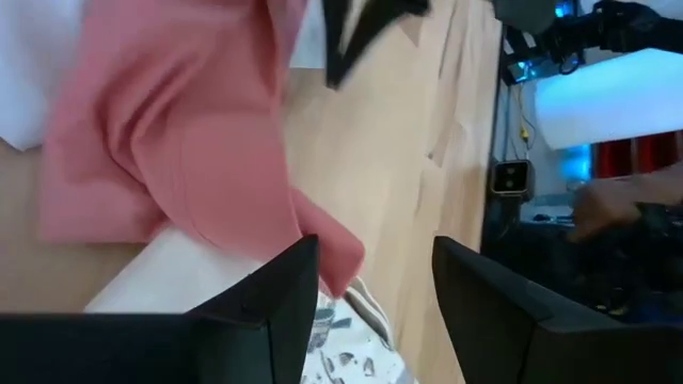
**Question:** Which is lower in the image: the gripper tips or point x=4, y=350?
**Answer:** point x=4, y=350

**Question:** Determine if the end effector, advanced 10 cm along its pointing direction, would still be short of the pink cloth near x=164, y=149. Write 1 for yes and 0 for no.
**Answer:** 0

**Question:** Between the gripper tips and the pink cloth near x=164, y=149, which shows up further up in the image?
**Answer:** the pink cloth near x=164, y=149

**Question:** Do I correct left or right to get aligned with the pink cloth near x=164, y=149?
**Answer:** left

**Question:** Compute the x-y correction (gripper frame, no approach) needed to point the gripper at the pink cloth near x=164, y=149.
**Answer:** left by 9.4 cm, then up by 2.1 cm

